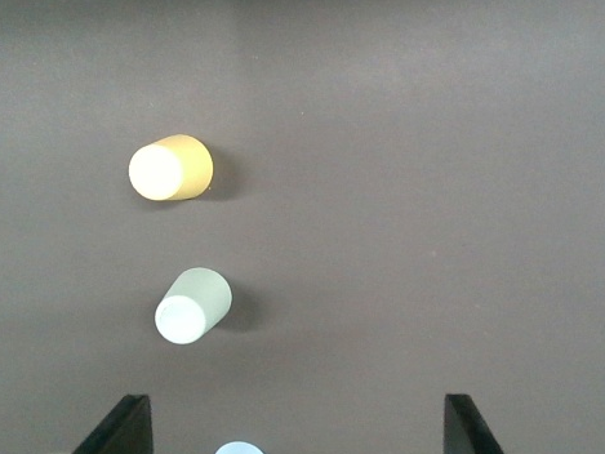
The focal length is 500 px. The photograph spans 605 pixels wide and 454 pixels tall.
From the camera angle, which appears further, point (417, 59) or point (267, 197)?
point (267, 197)

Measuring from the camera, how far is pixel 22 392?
0.675 meters

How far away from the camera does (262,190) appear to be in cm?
59.9

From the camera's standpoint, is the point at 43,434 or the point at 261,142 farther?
the point at 43,434

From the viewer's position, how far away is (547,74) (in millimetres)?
549

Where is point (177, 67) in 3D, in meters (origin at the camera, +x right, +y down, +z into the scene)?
(-0.143, -0.183, 0.579)

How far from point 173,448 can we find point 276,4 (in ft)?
1.899

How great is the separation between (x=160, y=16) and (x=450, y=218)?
15.99 inches

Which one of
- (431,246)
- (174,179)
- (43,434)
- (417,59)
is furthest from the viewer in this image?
(43,434)

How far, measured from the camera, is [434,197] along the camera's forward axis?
585 mm

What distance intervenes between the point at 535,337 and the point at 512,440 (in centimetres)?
14.7

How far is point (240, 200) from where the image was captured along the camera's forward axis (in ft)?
1.979

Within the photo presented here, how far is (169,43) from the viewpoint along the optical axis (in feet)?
1.886

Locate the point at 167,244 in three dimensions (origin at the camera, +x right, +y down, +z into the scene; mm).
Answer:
(-166, 22, 621)

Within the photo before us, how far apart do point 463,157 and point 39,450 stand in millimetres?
684

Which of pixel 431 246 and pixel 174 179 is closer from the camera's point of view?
pixel 174 179

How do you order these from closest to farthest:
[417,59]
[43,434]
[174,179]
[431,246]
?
[174,179], [417,59], [431,246], [43,434]

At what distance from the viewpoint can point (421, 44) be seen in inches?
21.81

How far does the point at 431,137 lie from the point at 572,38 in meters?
0.185

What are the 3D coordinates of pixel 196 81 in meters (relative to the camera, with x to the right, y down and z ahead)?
(-0.121, -0.167, 0.581)

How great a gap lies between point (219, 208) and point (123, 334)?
8.37 inches

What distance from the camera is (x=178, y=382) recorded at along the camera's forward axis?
2.151ft

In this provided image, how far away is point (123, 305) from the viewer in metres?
0.641
